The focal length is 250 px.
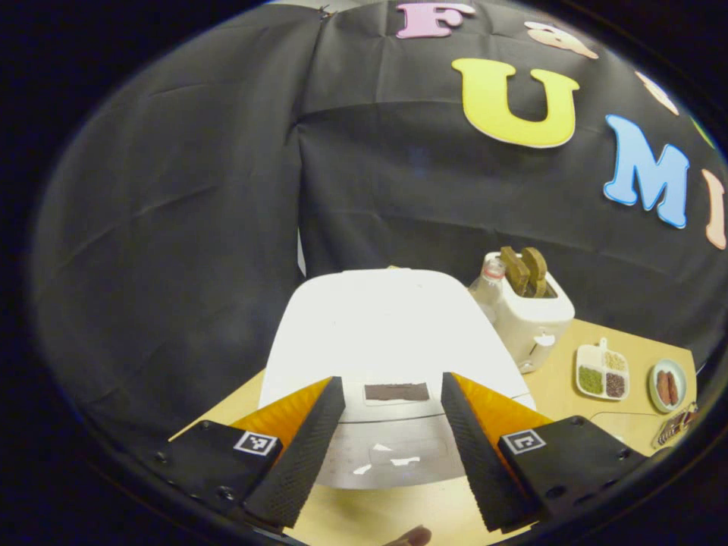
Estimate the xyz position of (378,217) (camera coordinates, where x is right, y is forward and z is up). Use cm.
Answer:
(4.4, 73.7, 19.8)

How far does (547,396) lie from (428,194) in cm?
64.0

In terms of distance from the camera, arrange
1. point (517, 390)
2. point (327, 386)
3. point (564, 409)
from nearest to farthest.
point (327, 386) < point (517, 390) < point (564, 409)

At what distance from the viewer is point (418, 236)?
2.333 ft

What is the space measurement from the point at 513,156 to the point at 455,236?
0.313 metres

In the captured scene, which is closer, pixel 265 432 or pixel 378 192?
pixel 265 432

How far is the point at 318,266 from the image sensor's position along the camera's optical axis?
38.01 inches

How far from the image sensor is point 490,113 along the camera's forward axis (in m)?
0.424

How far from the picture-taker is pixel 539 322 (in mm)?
296

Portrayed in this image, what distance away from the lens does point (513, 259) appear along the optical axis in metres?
0.395

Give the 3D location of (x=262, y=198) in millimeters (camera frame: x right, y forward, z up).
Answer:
(-333, 703, 272)

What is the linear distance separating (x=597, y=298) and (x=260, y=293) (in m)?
1.141

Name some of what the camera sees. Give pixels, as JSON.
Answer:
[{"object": "rice cooker", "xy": [390, 341]}]

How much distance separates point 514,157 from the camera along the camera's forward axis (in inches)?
18.21

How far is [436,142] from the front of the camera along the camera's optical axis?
1.788 feet

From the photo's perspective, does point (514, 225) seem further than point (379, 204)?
No

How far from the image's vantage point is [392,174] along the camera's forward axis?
0.648m

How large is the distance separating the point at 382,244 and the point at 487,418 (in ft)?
2.371
